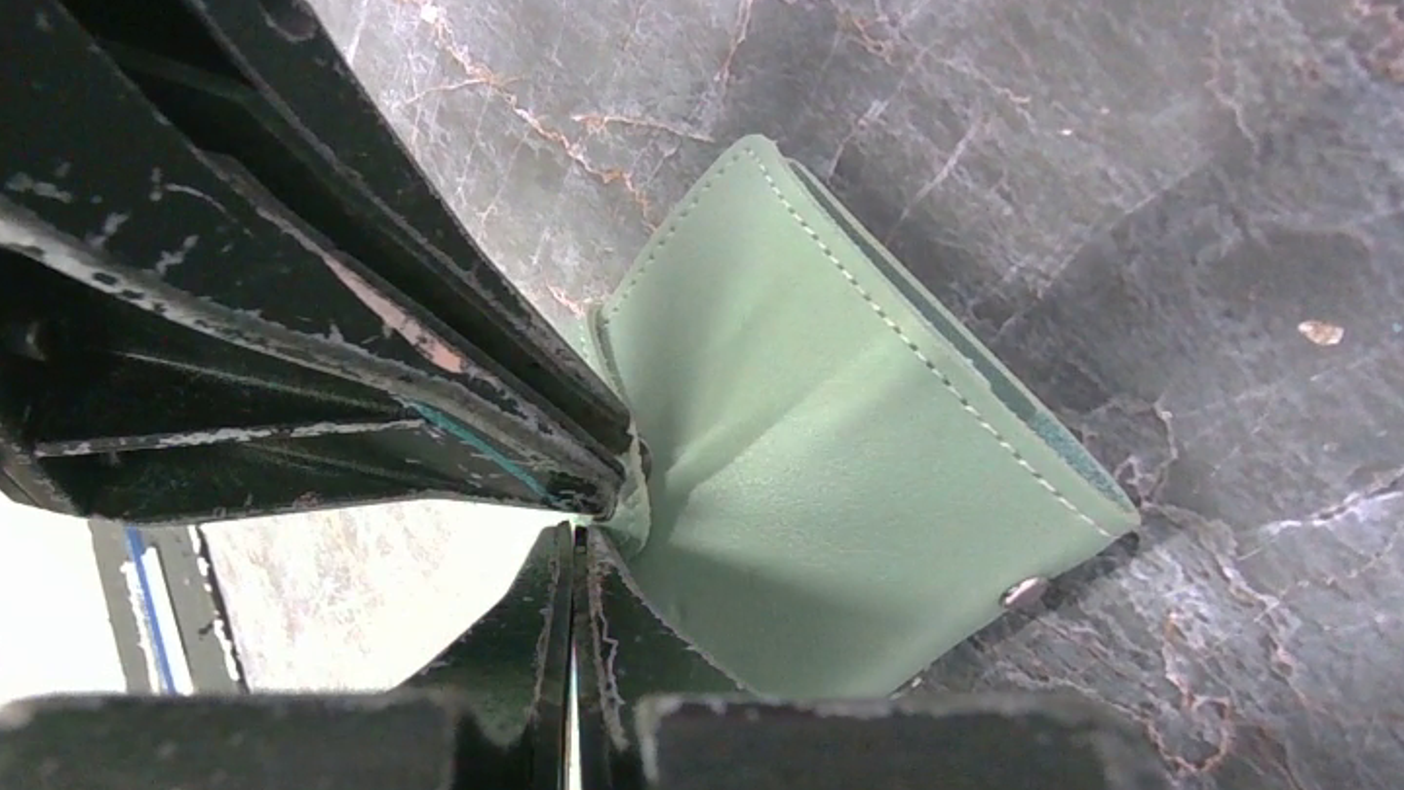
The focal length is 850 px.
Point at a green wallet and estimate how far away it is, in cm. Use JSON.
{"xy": [878, 492], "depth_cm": 11.6}
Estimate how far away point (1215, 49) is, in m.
0.097
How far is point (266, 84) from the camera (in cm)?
8.8
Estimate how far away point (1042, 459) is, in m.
0.101
